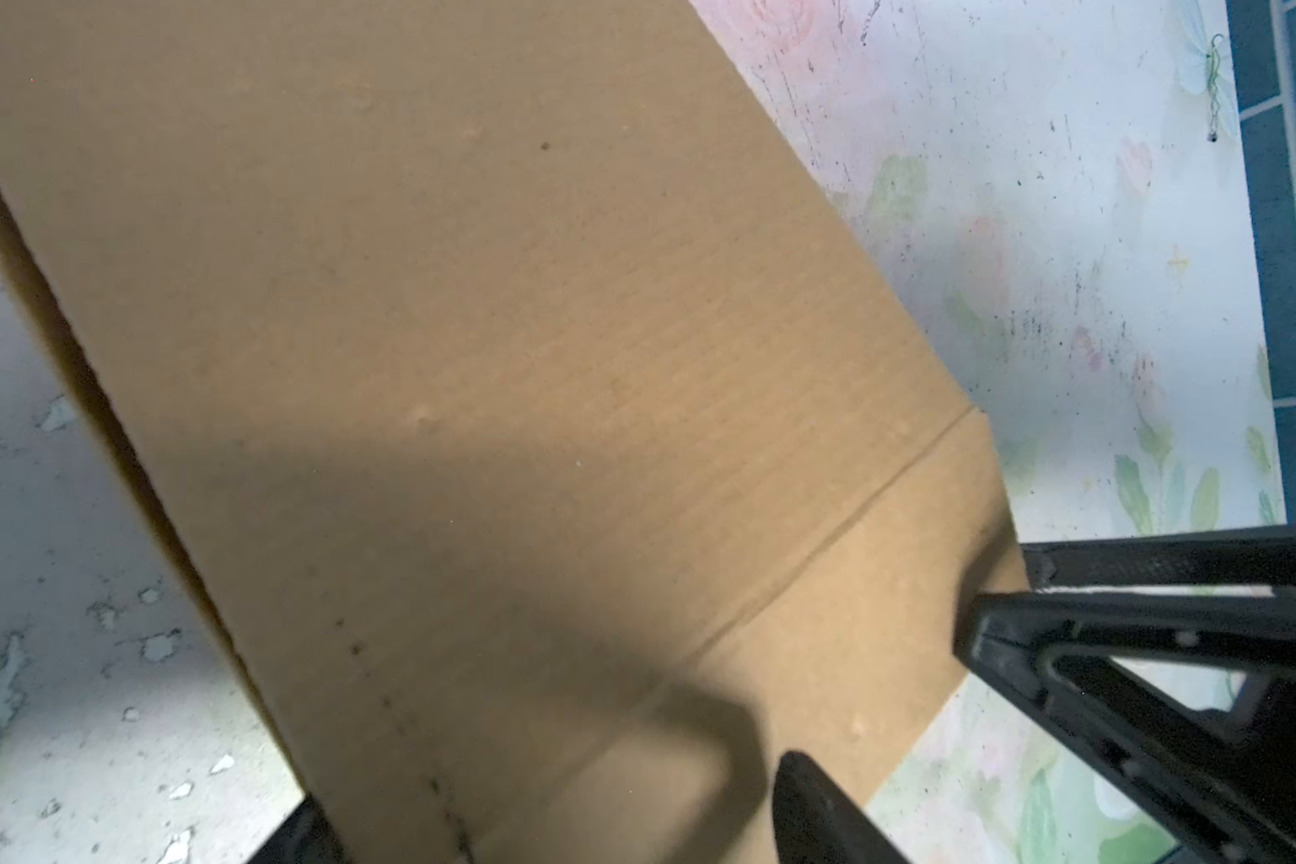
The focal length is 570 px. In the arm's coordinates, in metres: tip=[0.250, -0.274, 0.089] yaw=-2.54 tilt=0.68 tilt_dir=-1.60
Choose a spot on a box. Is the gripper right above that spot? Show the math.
Box: at (549, 442)
Going straight down, the gripper lands at: (564, 782)
Error right in the image ≈ -0.002 m
Error up in the image ≈ 0.052 m
Image right, in the arm's axes = (cos(yaw), sin(yaw)) = (cos(-2.54), sin(-2.54)) = (-0.824, -0.566)
Image up, in the arm's axes = (-sin(yaw), cos(yaw)) = (0.566, -0.824)
Move = error right * image right + error up * image up = -0.002 * (-0.824, -0.566) + 0.052 * (0.566, -0.824) = (0.031, -0.042) m
Goal = tip + move = (0.250, -0.274) + (0.031, -0.042) = (0.281, -0.316) m
Distance to move = sqrt(0.031^2 + (-0.042)^2) = 0.052 m
Lined up (within 0.02 m)? 0.052 >= 0.02, so no
